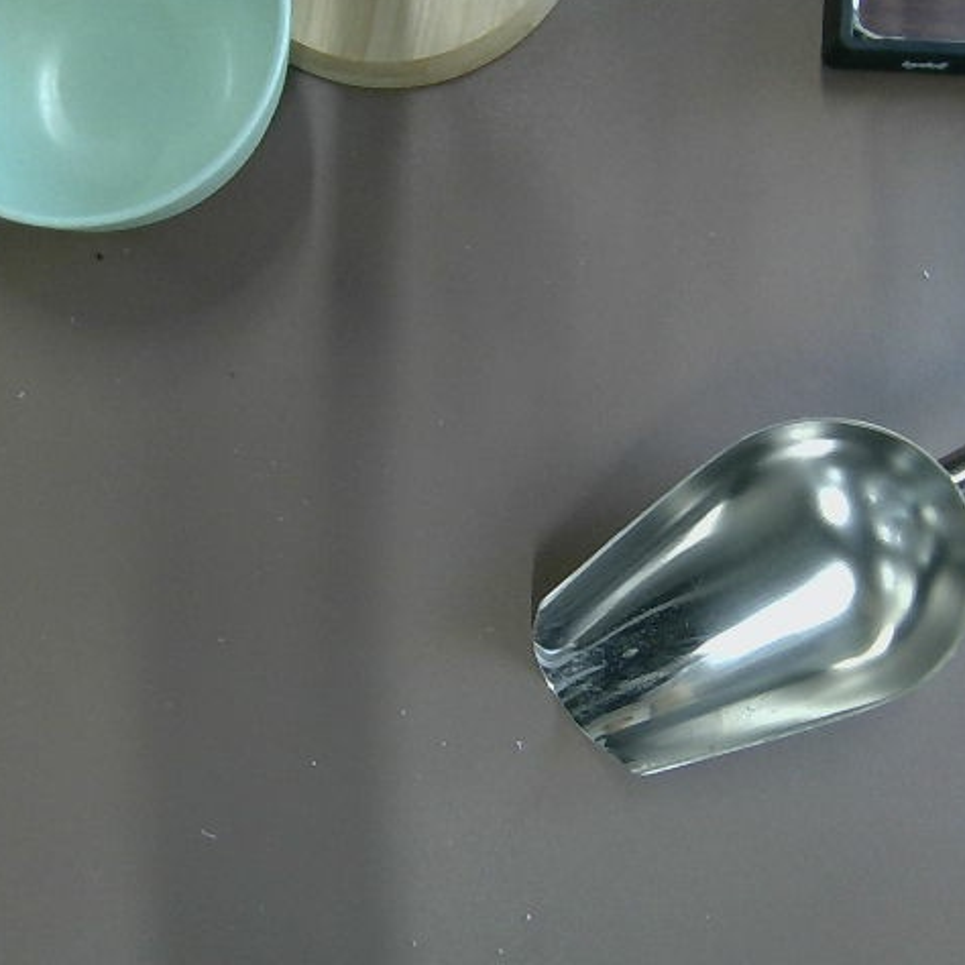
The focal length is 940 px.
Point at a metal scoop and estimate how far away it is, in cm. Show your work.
Pixel: (799, 583)
Edges: (792, 422), (890, 698)
Size in the image = √((890 − 792)² + (698 − 422)²) = 293 px
Real size ≈ 9.6 cm
Depth = focal length × real size / size in the image = 940 × 9.6 / 293 = 30.8 cm
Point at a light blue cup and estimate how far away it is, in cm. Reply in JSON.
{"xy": [66, 108], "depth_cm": 33.5}
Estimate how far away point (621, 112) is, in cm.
34.2
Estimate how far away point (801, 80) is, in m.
0.34
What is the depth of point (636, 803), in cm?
34.3
